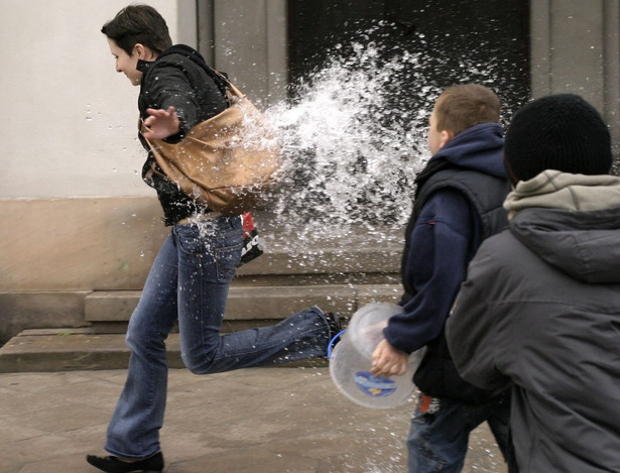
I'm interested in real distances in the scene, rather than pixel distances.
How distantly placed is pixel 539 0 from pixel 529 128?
10676 millimetres

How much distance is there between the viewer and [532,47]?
14.2m

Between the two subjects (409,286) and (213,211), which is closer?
(409,286)

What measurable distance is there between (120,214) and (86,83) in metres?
1.06

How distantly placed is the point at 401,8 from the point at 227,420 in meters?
6.59

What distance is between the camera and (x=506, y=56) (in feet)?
48.5

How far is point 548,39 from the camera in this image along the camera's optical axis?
14141mm

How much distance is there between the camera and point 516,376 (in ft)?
11.8

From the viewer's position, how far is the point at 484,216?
16.1ft

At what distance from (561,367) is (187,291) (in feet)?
11.9

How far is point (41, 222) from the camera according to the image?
42.6ft

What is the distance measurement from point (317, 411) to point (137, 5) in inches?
115

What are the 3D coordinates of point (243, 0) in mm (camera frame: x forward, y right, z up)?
(14029, -556, 1972)

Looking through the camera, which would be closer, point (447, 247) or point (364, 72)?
point (447, 247)

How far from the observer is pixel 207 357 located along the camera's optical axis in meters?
7.08

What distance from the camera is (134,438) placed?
284 inches

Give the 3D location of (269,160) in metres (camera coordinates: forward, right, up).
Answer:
(6.89, -0.17, 0.31)

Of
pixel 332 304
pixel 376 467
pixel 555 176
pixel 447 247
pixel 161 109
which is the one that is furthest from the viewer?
pixel 332 304

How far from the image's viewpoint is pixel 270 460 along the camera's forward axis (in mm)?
7827

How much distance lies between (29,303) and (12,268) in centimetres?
33

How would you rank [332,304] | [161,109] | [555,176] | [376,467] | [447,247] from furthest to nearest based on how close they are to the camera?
[332,304] > [376,467] > [161,109] > [447,247] > [555,176]

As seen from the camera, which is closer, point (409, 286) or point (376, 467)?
point (409, 286)

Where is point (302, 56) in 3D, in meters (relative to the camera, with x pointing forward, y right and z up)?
(14.70, -0.06, 1.57)
